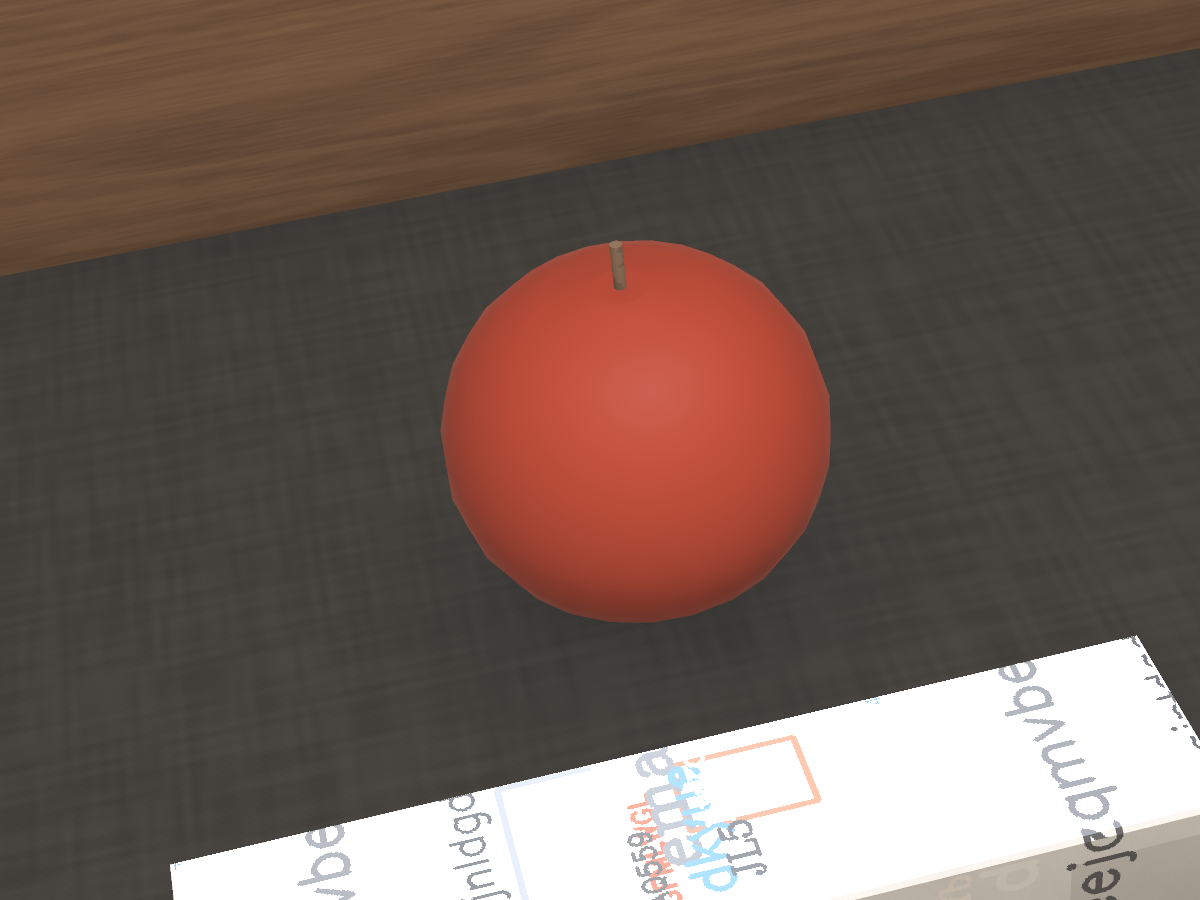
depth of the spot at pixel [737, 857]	38.5 centimetres
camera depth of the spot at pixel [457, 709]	47.0 centimetres
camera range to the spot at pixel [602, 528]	44.0 centimetres
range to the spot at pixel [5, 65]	57.8 centimetres
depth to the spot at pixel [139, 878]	44.4 centimetres
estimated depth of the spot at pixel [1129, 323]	54.7 centimetres
